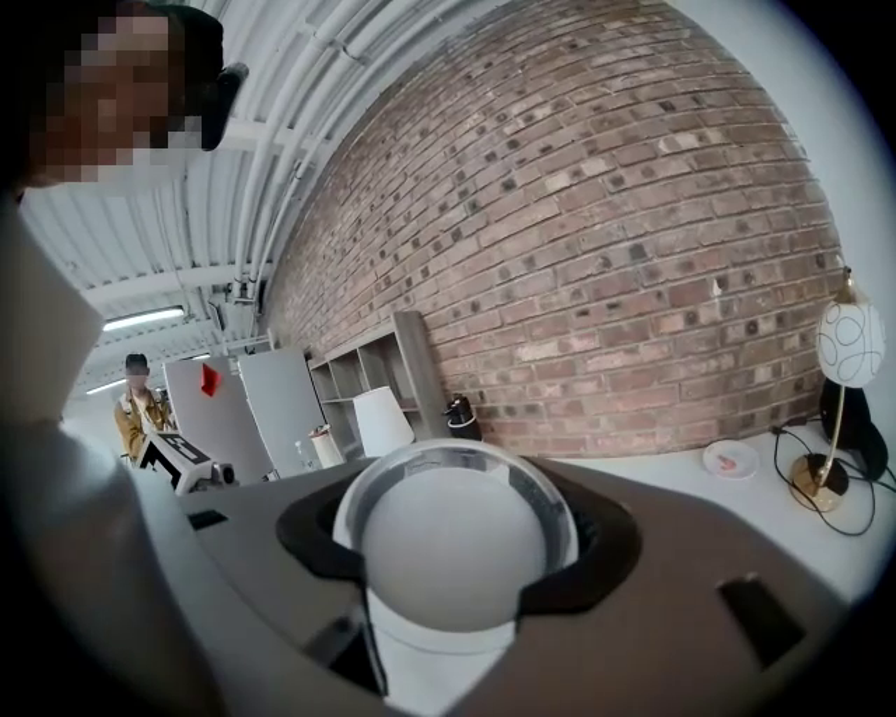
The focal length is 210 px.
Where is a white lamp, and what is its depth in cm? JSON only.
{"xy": [384, 426], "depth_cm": 55.5}
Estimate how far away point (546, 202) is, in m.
0.446
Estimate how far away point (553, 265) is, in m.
0.483
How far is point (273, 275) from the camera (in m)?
1.964
